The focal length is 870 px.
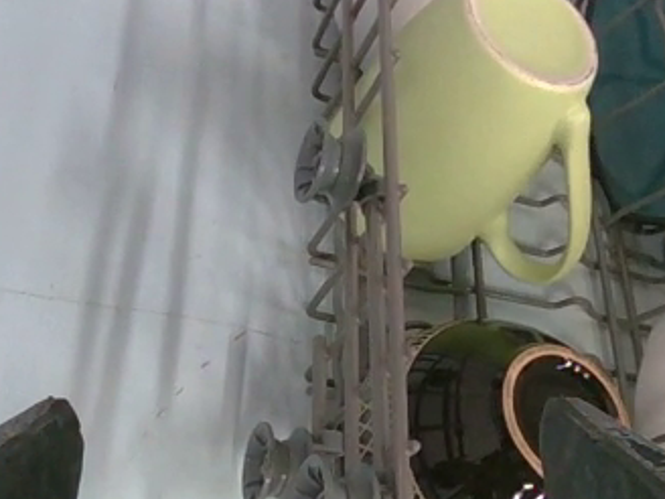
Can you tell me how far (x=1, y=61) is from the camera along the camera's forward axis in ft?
1.206

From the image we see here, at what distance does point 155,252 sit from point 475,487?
0.156m

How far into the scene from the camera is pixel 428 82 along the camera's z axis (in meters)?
0.323

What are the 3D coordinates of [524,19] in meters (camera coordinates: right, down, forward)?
(0.069, -0.083, 0.323)

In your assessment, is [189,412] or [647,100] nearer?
[189,412]

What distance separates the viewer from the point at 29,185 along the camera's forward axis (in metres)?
0.342

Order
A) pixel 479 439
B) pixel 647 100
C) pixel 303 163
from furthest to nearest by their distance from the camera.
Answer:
pixel 647 100 → pixel 303 163 → pixel 479 439

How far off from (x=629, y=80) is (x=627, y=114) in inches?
0.94

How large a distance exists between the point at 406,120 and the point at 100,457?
6.55 inches

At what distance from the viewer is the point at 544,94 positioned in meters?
0.312

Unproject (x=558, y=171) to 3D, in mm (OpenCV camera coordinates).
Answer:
(118, -40, 464)

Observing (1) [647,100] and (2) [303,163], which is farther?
(1) [647,100]

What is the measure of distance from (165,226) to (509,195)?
13.9 cm

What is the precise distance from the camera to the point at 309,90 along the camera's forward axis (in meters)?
0.425

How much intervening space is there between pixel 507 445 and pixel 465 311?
0.117 meters

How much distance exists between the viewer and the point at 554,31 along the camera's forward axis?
1.071 ft

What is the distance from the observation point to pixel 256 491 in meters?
0.283

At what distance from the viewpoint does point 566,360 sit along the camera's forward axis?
0.302 m

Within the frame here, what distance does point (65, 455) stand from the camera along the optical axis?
14.0 cm

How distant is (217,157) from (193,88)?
38 mm

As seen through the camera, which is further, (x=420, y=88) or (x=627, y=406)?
(x=627, y=406)

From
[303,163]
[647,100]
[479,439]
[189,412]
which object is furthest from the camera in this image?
[647,100]

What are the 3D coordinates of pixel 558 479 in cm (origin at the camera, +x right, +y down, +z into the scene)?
(3.6, 3.7, 13.8)
